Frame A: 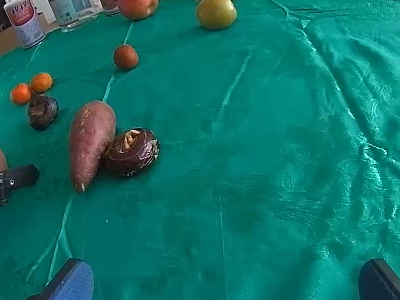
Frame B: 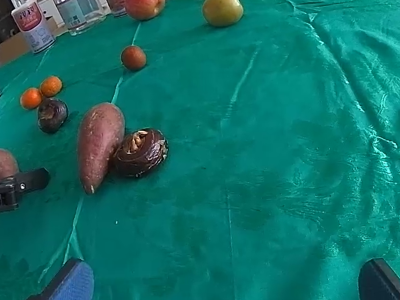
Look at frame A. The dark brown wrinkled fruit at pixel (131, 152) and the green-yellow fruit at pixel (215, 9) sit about 24.4 centimetres from each other.
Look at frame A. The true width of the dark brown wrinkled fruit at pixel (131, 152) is 4.5 centimetres.
